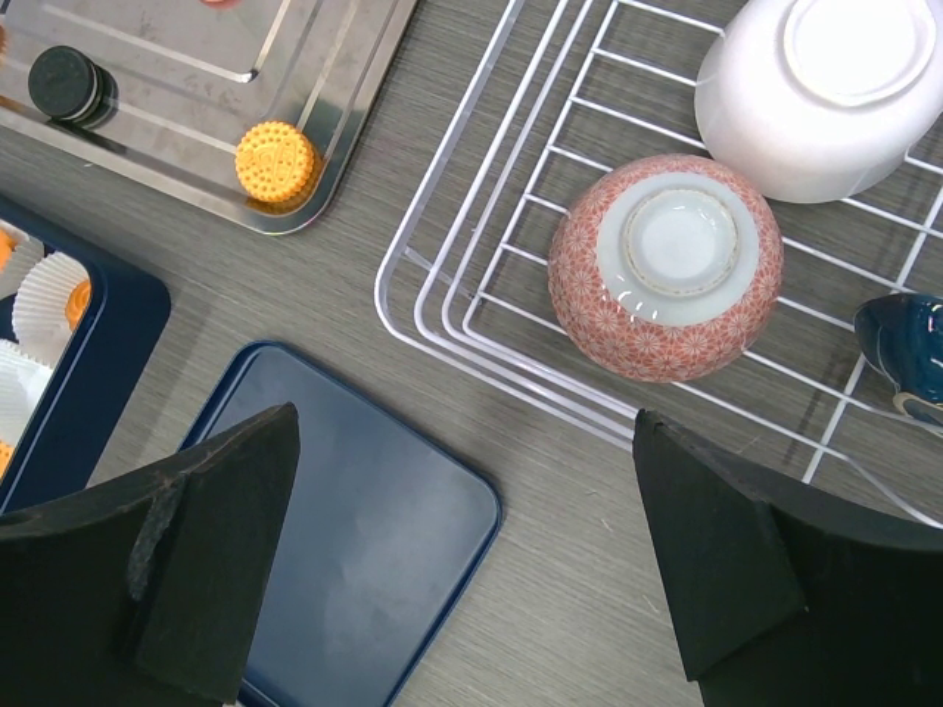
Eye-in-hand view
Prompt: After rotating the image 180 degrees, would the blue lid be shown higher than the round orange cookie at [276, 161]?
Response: Yes

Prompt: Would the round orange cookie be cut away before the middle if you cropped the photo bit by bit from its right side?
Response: No

